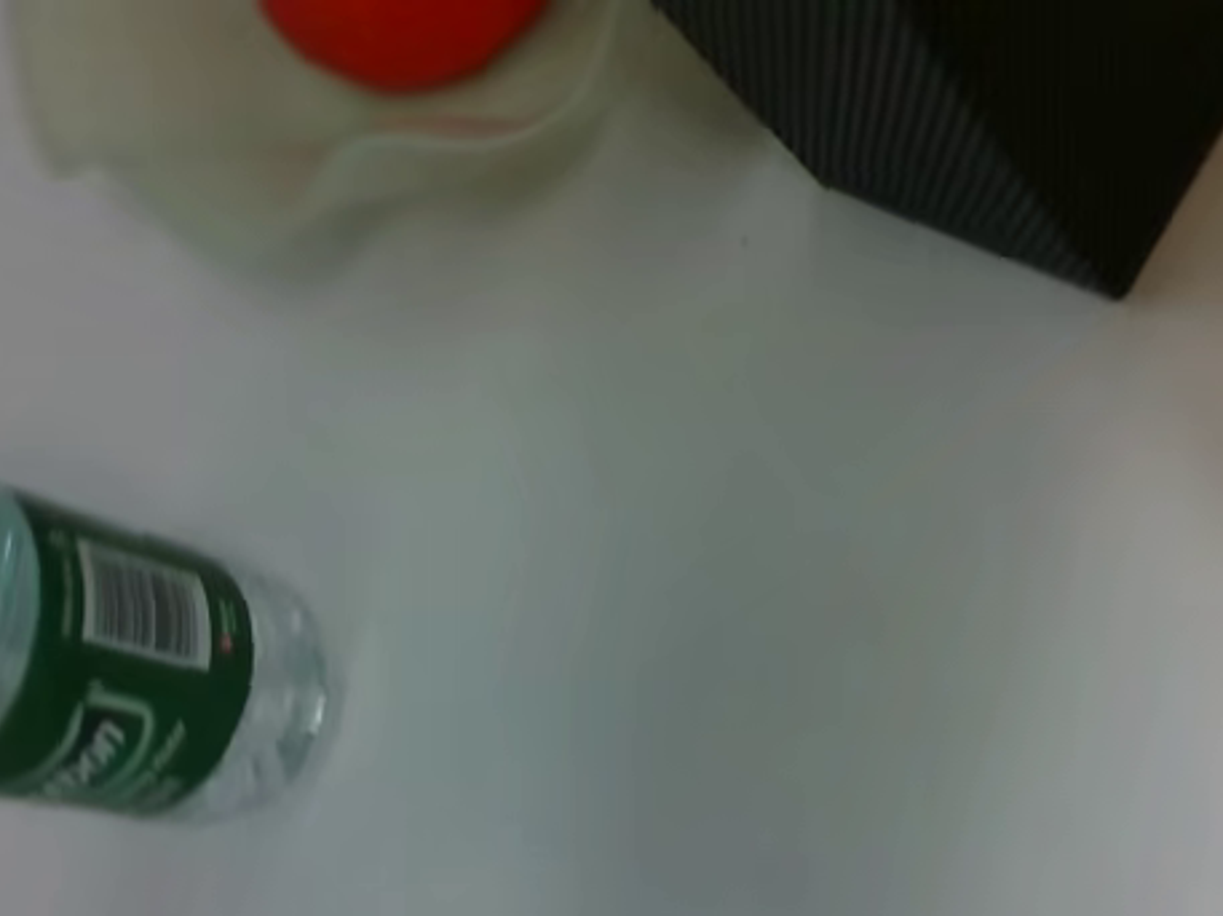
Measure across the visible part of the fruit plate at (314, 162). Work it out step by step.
Physical size ≈ 12.4 cm
Opposite edges: (36, 137), (587, 137)
Apparent size = 587 - 36 = 551 px
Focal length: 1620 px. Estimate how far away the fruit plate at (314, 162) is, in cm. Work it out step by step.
Distance from the camera = focal length × physical size / apparent size = 1620 × 12.4 / 551 = 36.5 cm
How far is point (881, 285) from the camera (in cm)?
31.2
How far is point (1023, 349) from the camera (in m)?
0.294
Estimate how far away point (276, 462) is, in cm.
38.4
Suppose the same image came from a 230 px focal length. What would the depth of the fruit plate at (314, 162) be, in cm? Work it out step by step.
Distance from the camera = focal length × physical size / apparent size = 230 × 12.4 / 551 = 5.2 cm
